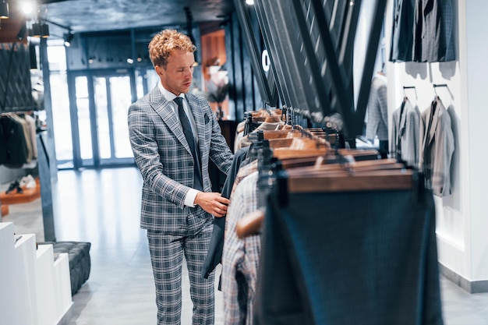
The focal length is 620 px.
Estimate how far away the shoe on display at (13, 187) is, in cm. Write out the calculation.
Edges: (5, 192), (22, 192)
Actual size ≈ 16.5 cm
Size in the image = 22 − 5 = 17 px
Depth = focal length × actual size ÷ size in the image = 620 × 16.5 ÷ 17 = 601.8 cm
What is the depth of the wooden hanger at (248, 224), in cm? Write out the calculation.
Edges: (236, 231), (264, 218)
Actual size ≈ 7.6 cm
Size in the image = √((264 − 236)² + (231 − 218)²) = 31 px
Depth = focal length × actual size ÷ size in the image = 620 × 7.6 ÷ 31 = 152.0 cm
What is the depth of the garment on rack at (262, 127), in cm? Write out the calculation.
Edges: (235, 147), (283, 122)
Actual size ≈ 30.5 cm
Size in the image = √((283 − 235)² + (147 − 122)²) = 54 px
Depth = focal length × actual size ÷ size in the image = 620 × 30.5 ÷ 54 = 350.2 cm
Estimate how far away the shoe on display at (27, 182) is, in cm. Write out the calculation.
Edges: (19, 181), (36, 181)
Actual size ≈ 17.3 cm
Size in the image = 36 − 19 = 17 px
Depth = focal length × actual size ÷ size in the image = 620 × 17.3 ÷ 17 = 630.9 cm
